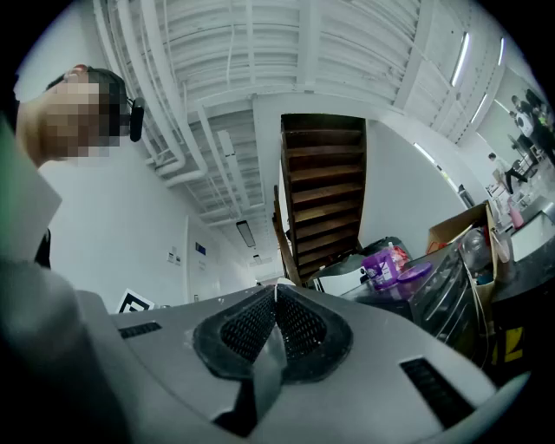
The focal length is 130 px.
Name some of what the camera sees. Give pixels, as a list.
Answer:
- handle (267, 368)

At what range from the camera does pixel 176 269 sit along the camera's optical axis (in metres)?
1.10

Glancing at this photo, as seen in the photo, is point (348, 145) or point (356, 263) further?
point (348, 145)

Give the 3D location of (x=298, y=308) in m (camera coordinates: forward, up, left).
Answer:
(0.078, -0.058, -0.015)

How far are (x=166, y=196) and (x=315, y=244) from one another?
2.17 metres

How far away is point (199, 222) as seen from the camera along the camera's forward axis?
1.92 meters

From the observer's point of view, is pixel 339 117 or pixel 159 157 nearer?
pixel 159 157

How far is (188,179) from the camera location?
1233 millimetres

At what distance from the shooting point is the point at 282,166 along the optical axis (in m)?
1.56

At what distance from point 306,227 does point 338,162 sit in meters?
1.06

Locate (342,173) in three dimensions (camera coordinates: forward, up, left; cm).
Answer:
(162.6, 67.2, -91.7)

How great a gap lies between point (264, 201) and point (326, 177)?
3.472 feet

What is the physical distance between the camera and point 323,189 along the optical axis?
1.75m

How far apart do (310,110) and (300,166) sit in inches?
25.49

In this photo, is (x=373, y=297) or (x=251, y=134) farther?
(x=251, y=134)

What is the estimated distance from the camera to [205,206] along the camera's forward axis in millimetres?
2047

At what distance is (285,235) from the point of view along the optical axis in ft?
8.16

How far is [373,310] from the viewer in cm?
5.1
